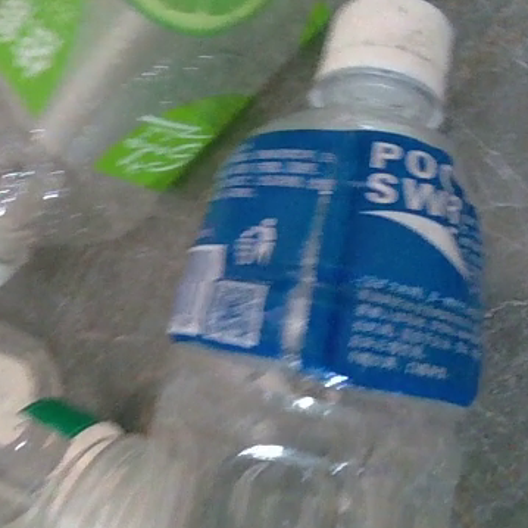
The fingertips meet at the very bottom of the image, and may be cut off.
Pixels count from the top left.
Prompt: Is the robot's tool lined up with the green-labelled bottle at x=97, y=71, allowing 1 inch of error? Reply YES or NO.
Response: NO

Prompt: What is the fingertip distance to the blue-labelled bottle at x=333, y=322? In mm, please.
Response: 32

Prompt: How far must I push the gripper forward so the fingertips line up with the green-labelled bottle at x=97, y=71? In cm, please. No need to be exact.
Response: 8

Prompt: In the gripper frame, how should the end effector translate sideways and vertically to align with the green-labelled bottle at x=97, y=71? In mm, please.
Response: 40 left / 59 up

